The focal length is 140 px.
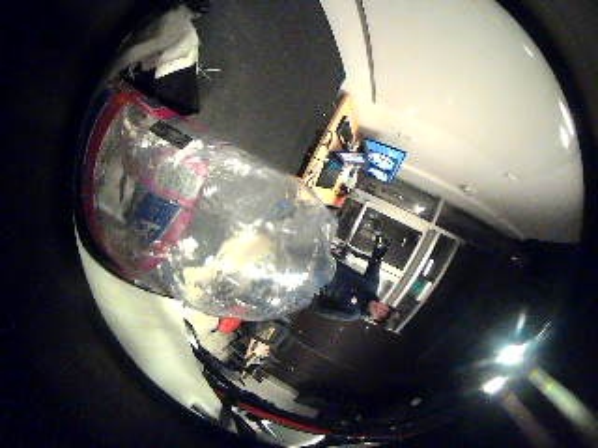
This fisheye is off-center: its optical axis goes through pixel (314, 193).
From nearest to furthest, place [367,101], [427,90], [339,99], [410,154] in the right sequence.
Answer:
[427,90] → [367,101] → [339,99] → [410,154]

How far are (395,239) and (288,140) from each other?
7.149 ft

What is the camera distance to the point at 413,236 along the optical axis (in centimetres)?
192.7

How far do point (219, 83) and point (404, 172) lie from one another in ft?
6.437

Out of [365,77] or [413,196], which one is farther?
[413,196]

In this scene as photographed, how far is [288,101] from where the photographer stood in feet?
1.494

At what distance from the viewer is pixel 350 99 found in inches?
35.15

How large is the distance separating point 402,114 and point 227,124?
3.327 feet

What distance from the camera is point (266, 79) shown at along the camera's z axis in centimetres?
33.8

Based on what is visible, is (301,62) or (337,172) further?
(337,172)

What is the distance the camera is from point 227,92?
0.265 meters

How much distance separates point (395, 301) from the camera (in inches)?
50.74

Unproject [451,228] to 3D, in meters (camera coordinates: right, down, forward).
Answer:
(2.699, 0.822, 2.270)

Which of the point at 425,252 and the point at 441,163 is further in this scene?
the point at 425,252

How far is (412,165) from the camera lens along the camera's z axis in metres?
1.403

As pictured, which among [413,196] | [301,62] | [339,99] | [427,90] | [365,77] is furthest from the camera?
[413,196]

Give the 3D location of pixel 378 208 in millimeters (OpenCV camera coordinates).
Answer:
(762, 253, 1885)

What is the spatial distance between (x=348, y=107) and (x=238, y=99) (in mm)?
809

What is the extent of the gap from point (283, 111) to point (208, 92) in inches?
10.35

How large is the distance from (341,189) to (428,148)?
884mm

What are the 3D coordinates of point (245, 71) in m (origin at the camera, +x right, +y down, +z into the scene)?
(-0.207, -0.315, 0.276)

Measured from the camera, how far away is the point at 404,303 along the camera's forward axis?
1.563 m

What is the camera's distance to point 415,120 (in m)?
0.802
